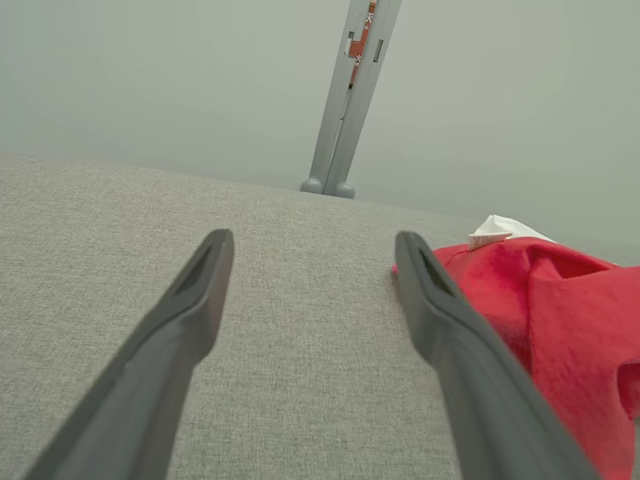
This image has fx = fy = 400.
Which sits closer to the camera, the spot at [523, 117] or the spot at [235, 339], in this frame? Answer: spot at [235, 339]
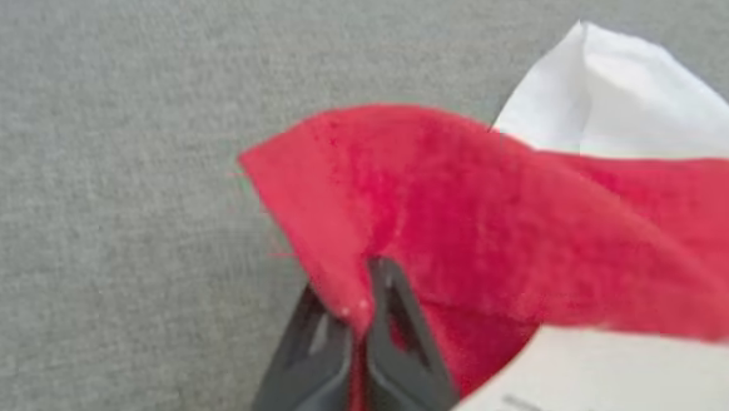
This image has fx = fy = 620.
Which sits closer to the camera, the spot at [683, 25] or the spot at [386, 72], in this frame? Answer: spot at [386, 72]
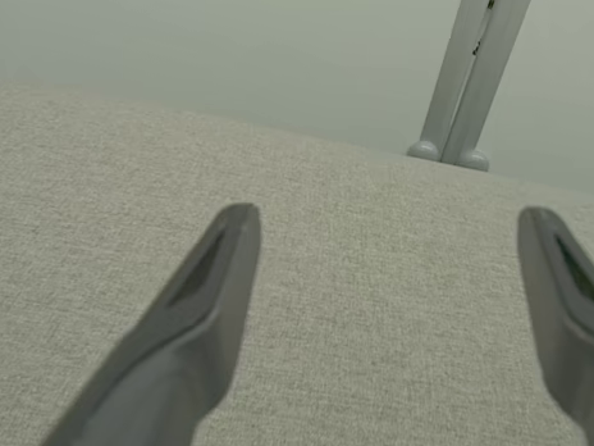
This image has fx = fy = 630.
Which sits closer to the camera, the spot at [183, 198] or the spot at [112, 66], in this frame? Answer: spot at [183, 198]
